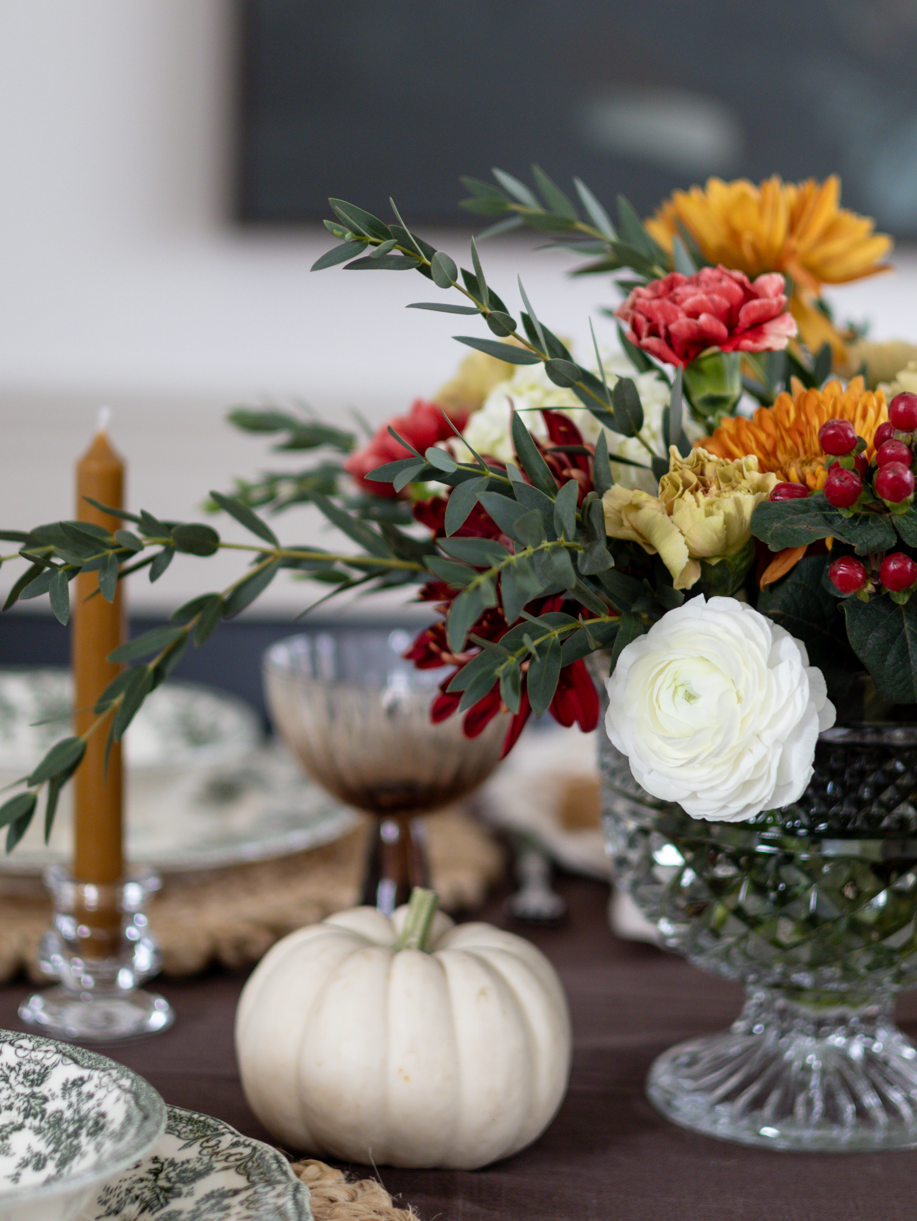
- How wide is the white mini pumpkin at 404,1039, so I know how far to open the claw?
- The white mini pumpkin at 404,1039: about 4.2 inches.
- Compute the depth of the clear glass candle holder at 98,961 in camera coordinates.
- The camera is 27.8 inches from the clear glass candle holder at 98,961.
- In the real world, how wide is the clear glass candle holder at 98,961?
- Approximately 2.3 inches.
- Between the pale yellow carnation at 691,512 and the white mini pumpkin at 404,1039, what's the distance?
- approx 7.4 inches
